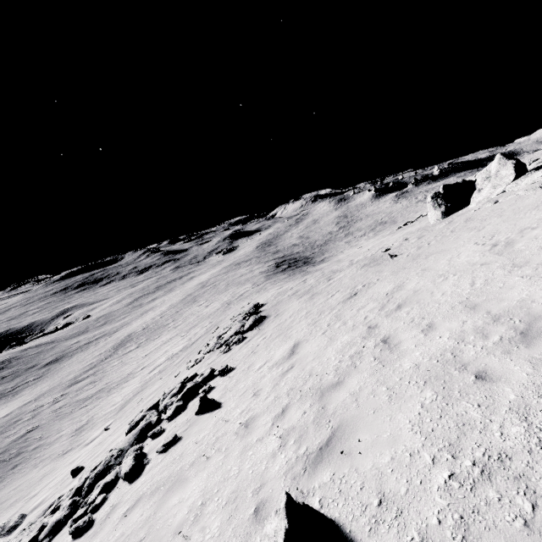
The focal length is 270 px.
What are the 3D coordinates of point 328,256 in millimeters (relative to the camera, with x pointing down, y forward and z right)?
(-2748, 50250, 10600)

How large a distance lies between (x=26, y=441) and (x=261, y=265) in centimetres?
4435

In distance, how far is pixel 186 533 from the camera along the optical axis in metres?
4.77

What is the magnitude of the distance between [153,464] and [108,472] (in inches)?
124

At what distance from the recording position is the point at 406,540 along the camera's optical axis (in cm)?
290

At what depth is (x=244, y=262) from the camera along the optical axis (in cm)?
7950

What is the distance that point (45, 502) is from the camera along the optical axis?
12.6 meters

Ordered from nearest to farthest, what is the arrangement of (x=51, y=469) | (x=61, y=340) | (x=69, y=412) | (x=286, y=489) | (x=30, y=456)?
1. (x=286, y=489)
2. (x=51, y=469)
3. (x=30, y=456)
4. (x=69, y=412)
5. (x=61, y=340)

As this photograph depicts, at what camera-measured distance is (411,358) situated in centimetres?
590

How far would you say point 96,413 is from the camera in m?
21.7

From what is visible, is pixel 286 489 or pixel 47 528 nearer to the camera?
pixel 286 489

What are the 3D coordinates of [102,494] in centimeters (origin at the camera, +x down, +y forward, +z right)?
(690, 838, -520)

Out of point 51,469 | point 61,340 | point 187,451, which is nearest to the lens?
point 187,451

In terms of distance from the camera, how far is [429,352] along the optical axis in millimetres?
5770

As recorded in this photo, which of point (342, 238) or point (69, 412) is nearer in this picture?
point (69, 412)

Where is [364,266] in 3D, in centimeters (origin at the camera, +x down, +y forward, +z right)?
(-34, 1950, 673)

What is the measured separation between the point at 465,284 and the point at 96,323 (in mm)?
84176

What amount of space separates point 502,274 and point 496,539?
22.6 feet

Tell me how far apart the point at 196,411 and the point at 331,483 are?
266 inches

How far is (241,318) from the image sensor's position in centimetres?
2106

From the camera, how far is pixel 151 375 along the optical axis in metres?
24.4

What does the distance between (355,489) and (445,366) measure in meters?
2.82

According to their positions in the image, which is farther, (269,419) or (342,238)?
(342,238)
